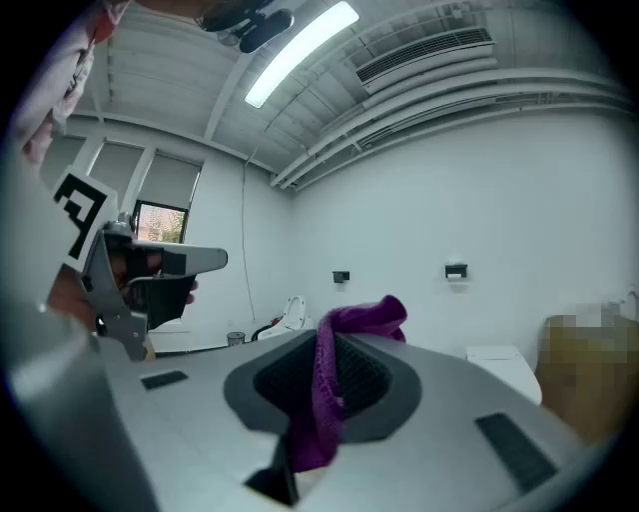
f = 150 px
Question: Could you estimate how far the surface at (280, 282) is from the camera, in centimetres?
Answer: about 229 cm

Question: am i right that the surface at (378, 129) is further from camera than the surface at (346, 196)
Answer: no

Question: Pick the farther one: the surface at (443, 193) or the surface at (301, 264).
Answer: the surface at (301, 264)

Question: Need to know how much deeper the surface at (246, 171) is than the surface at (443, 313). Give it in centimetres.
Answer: about 100 cm

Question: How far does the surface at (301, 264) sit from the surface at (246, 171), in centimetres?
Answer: about 169 cm

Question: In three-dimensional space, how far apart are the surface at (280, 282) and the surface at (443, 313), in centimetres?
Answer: about 212 cm

